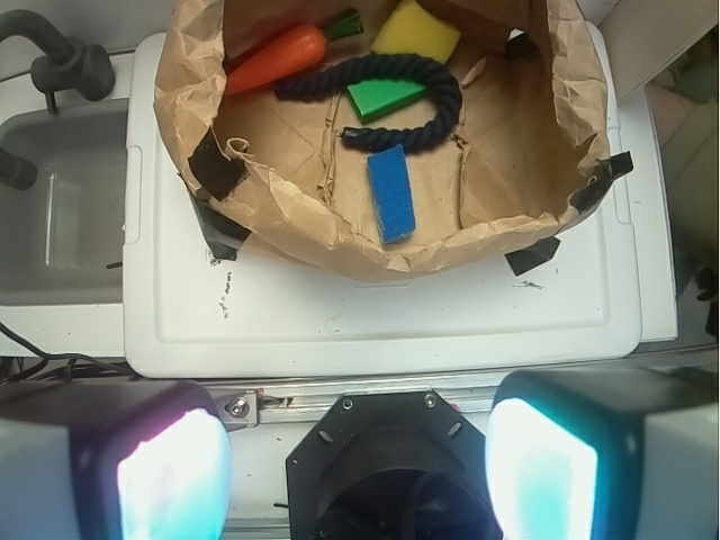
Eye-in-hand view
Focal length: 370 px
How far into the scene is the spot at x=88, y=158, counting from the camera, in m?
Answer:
0.331
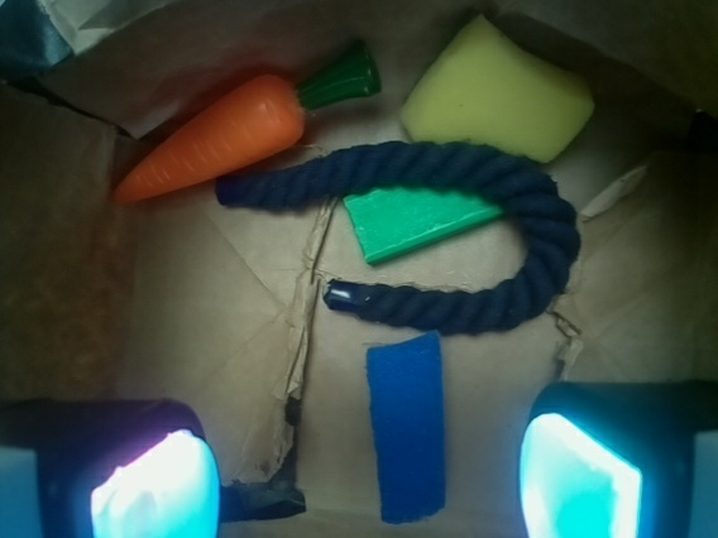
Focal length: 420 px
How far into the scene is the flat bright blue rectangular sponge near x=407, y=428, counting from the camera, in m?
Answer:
0.157
